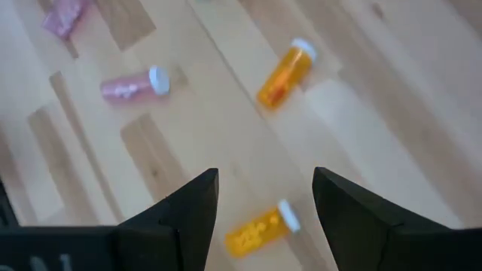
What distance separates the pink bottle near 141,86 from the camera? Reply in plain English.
It's roughly 9.7 inches from the lens.
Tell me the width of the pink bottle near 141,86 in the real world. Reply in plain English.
1.0 inches, roughly.
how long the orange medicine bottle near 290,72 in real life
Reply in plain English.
Maybe 2.7 inches.
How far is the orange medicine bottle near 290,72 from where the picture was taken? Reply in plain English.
8.6 inches, roughly.
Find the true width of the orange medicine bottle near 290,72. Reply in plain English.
Best guess: 1.0 inches.
